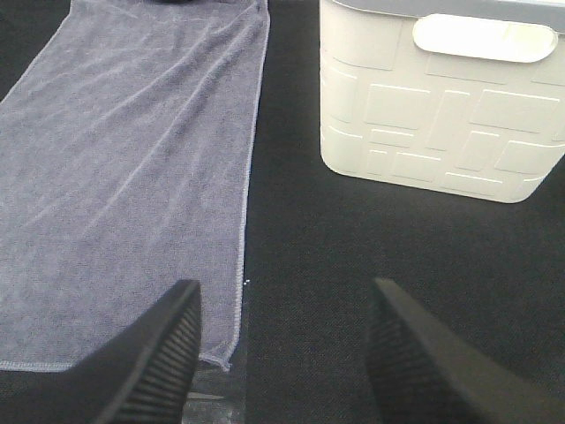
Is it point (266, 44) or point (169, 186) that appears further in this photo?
point (266, 44)

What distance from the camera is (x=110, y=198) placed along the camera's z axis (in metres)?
0.446

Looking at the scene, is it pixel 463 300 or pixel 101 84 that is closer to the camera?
pixel 463 300

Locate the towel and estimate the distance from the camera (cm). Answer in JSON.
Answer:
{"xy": [124, 168], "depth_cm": 47.2}

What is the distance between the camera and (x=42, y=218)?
431 millimetres

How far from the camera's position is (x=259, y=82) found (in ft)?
1.839

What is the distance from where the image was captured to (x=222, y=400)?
330mm

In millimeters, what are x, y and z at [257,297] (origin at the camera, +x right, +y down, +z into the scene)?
(-22, 86, 380)

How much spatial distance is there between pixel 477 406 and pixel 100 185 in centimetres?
45.0

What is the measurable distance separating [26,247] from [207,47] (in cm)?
34.3

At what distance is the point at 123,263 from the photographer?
1.314ft

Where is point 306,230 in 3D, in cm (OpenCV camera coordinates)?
(2.3, 3.3, 42.2)

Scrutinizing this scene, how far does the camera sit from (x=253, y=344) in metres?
0.355

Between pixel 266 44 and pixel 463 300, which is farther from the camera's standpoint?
pixel 266 44

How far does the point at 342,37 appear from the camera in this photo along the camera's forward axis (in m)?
0.335

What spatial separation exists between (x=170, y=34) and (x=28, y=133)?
23.7 centimetres

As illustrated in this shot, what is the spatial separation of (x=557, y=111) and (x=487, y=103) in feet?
0.163

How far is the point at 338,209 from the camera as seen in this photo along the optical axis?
438mm
